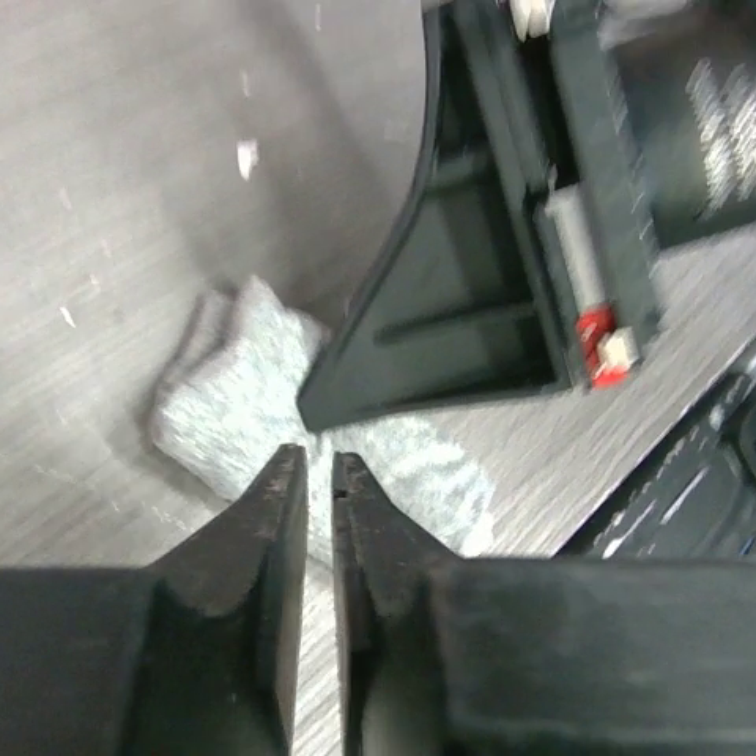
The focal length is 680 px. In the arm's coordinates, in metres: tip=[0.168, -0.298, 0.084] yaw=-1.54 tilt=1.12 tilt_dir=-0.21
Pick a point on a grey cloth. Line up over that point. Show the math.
Grey cloth: pixel (227, 416)
Spot straight below the gripper: (214, 479)
Offset right in the picture ~ -0.003 m
Offset up in the picture ~ 0.017 m
Picture right, in the arm's axes = (cos(yaw), sin(yaw)) = (cos(-1.54), sin(-1.54)) = (0.031, -1.000)
Picture up, in the arm's axes = (-sin(yaw), cos(yaw)) = (1.000, 0.031)
Move = offset right * picture right + offset up * picture up = -0.003 * (0.031, -1.000) + 0.017 * (1.000, 0.031) = (0.017, 0.004) m
New position = tip + move = (0.168, -0.298) + (0.017, 0.004) = (0.185, -0.294) m
Distance to move = sqrt(0.017**2 + 0.004**2) = 0.017 m
Lined up before moving (within 0.02 m)? 0.017 < 0.02, so yes
